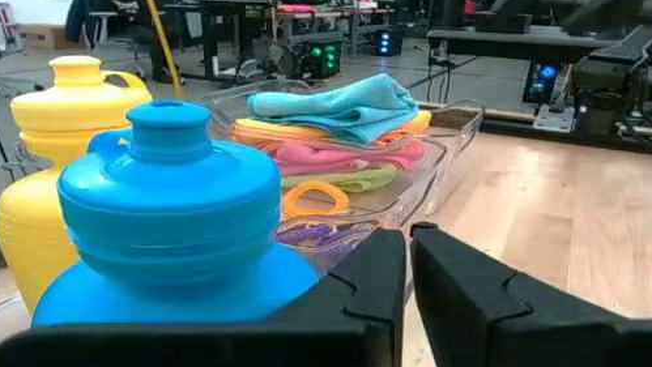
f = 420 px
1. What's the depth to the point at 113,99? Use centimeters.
about 20.1 cm
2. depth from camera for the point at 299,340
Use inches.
about 1.4 in
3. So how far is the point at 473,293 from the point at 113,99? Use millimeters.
about 191 mm
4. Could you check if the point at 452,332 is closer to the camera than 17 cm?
yes
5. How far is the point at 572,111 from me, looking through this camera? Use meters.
about 0.589 m
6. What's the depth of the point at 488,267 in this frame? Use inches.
about 2.9 in
